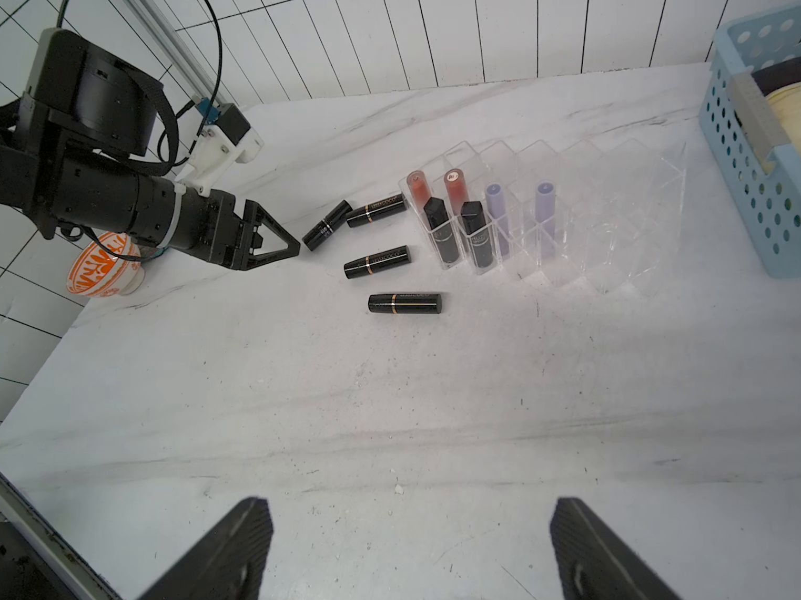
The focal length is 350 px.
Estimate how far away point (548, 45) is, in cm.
47.2
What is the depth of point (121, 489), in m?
0.408
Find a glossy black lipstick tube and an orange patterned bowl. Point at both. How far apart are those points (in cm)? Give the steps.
Glossy black lipstick tube: pixel (394, 257), depth ~ 41.2 cm
Orange patterned bowl: pixel (121, 274), depth ~ 53.4 cm
Gap in the image plane ~ 41.9 cm
Depth gap = 53.4 - 41.2 = 12.2 cm
Straight-line distance = sqrt(gap in the image plane**2 + depth gap**2) = sqrt(41.9**2 + 12.2**2) = 43.6 cm
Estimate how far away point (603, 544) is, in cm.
7.6
